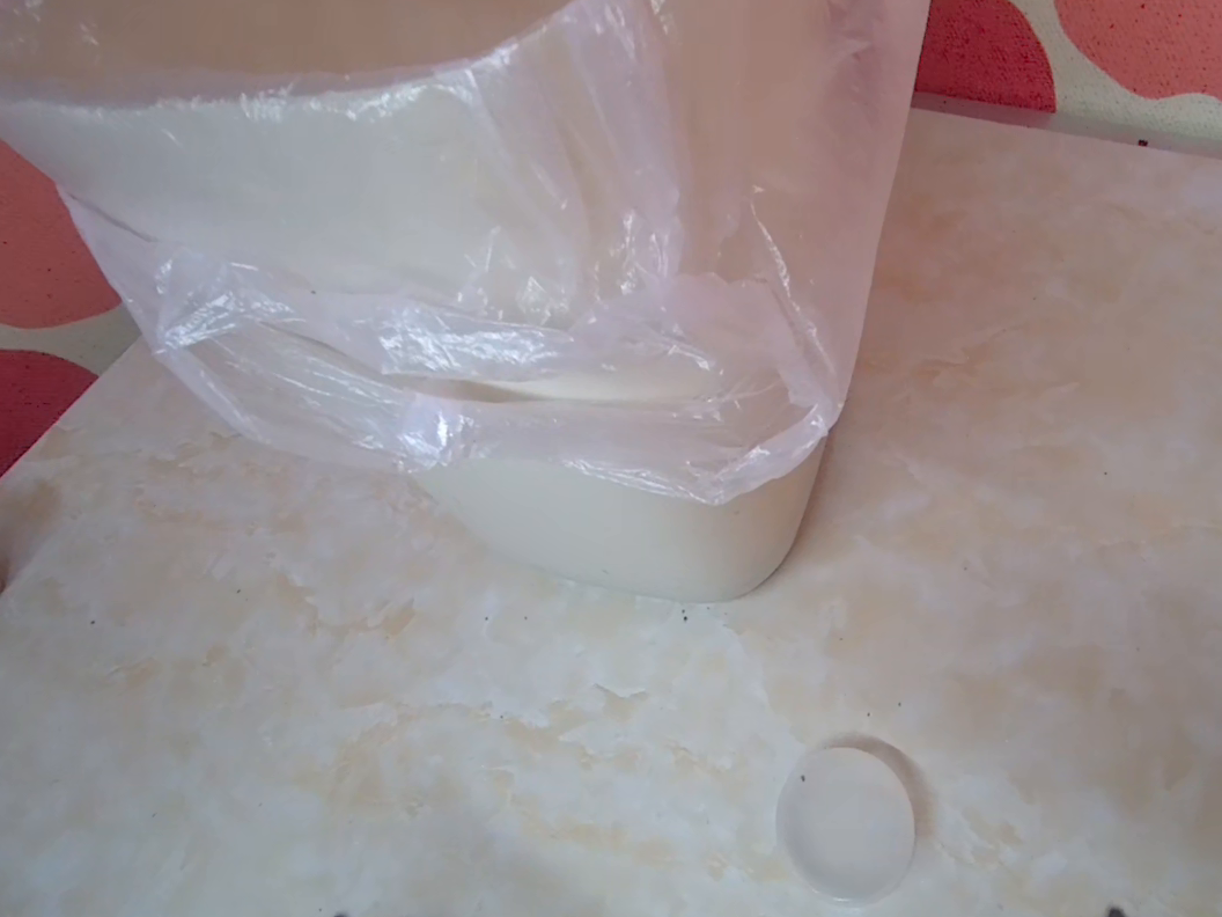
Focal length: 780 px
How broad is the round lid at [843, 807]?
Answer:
Around 5.6 cm
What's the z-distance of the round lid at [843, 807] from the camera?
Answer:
Around 32.3 cm
